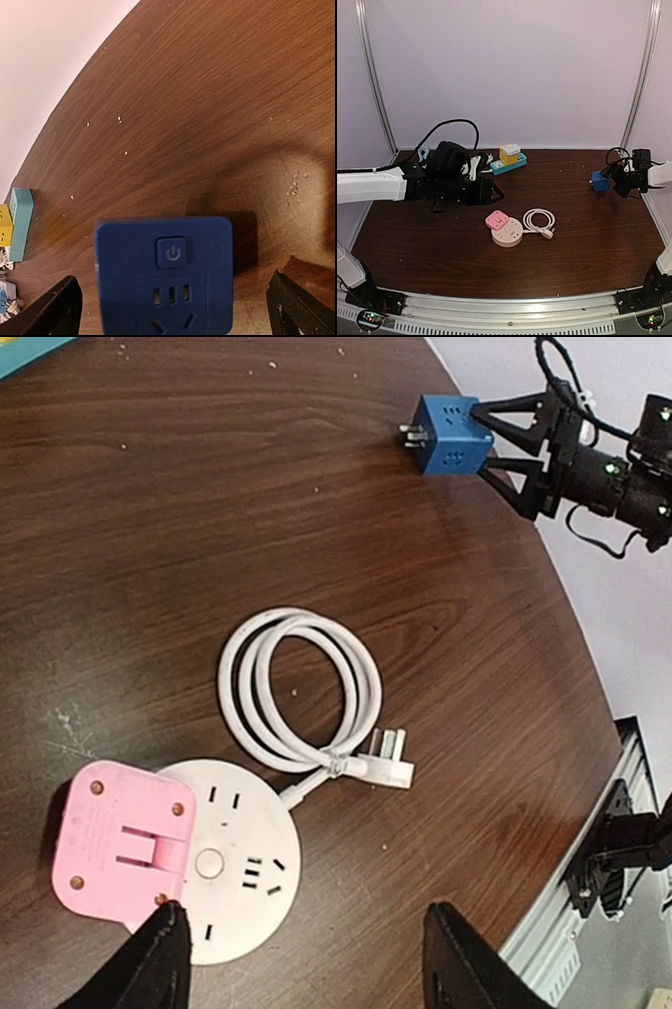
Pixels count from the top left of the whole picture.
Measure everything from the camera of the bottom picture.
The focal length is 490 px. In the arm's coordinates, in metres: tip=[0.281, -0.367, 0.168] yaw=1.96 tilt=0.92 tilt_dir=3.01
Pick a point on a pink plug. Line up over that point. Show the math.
Pink plug: at (122, 837)
Where the gripper would land: (153, 879)
Offset right in the picture ≈ -0.015 m
Offset up in the picture ≈ 0.017 m
Picture right, in the arm's axes = (cos(yaw), sin(yaw)) = (cos(1.96), sin(1.96)) = (-0.379, 0.925)
Picture up, in the arm's axes = (-sin(yaw), cos(yaw)) = (-0.925, -0.379)
Move = offset right × picture right + offset up × picture up = -0.015 × (-0.379, 0.925) + 0.017 × (-0.925, -0.379) = (-0.010, -0.020) m
New position = tip + move = (0.281, -0.367) + (-0.010, -0.020) = (0.271, -0.387) m
Distance to move = √((-0.010)² + (-0.020)²) = 0.022 m
Lined up already (within 0.02 m)? 0.022 ≥ 0.02, so no
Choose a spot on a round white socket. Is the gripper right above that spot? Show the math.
Round white socket: at (247, 870)
Where the gripper would land: (153, 879)
Offset right in the picture ≈ 0.051 m
Offset up in the picture ≈ 0.003 m
Picture right, in the arm's axes = (cos(yaw), sin(yaw)) = (cos(1.96), sin(1.96)) = (-0.379, 0.925)
Picture up, in the arm's axes = (-sin(yaw), cos(yaw)) = (-0.925, -0.379)
Move = offset right × picture right + offset up × picture up = 0.051 × (-0.379, 0.925) + 0.003 × (-0.925, -0.379) = (-0.022, 0.046) m
New position = tip + move = (0.281, -0.367) + (-0.022, 0.046) = (0.259, -0.321) m
Distance to move = √((-0.022)² + 0.046²) = 0.051 m
Lined up (within 0.02 m)? 0.051 ≥ 0.02, so no
